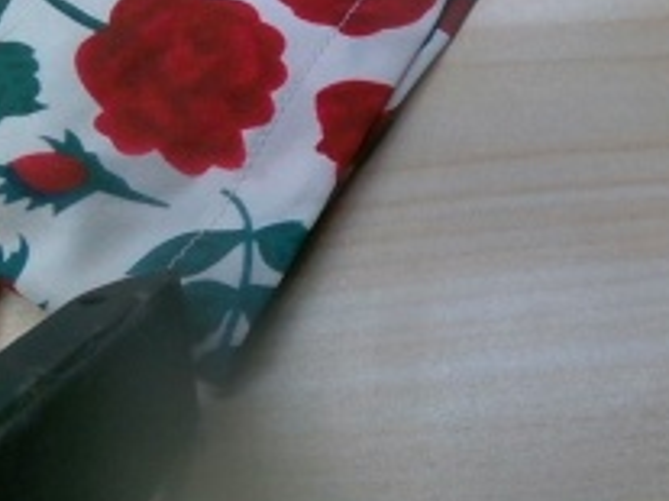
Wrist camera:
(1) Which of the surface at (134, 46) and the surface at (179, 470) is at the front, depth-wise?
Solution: the surface at (179, 470)
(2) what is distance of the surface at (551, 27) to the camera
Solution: 122 millimeters
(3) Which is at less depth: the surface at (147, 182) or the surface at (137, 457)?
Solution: the surface at (137, 457)
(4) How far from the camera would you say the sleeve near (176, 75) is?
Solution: 117 millimeters
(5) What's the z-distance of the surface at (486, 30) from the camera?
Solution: 124 millimeters
